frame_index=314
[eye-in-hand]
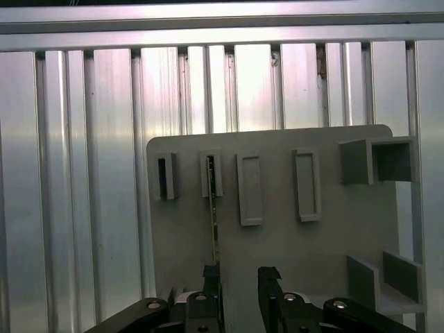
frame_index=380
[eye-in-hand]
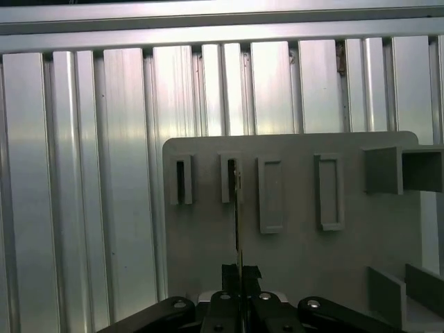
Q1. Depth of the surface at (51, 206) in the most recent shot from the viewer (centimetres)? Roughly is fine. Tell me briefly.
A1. The depth is 22cm.

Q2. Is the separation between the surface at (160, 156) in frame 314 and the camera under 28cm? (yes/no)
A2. yes

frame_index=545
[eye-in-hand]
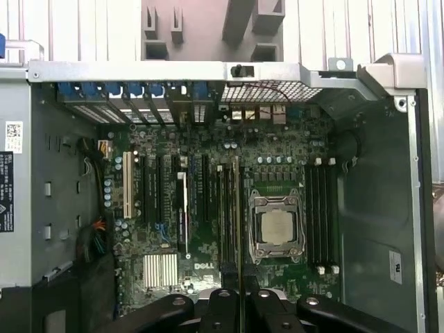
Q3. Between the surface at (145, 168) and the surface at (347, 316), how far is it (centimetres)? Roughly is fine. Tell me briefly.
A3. The distance is about 31cm.

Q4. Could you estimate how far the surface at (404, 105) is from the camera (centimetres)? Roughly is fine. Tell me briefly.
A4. The camera is 25cm from the surface at (404, 105).

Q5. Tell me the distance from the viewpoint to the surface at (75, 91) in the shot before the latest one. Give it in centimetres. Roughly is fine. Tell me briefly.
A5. It's 22cm away.

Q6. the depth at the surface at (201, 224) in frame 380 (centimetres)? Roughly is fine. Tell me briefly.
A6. The depth is 22cm.

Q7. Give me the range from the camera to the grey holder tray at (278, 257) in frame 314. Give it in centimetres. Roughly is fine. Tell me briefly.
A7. 23cm.

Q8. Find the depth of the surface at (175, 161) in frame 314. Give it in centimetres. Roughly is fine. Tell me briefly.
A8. 22cm.

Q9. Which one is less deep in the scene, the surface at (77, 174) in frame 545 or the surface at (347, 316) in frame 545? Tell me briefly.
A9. the surface at (347, 316) in frame 545

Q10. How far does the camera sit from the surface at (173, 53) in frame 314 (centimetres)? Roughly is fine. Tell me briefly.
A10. 23cm from the camera.

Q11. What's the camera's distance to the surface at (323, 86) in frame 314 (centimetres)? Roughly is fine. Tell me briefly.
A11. Estimated at 24cm.

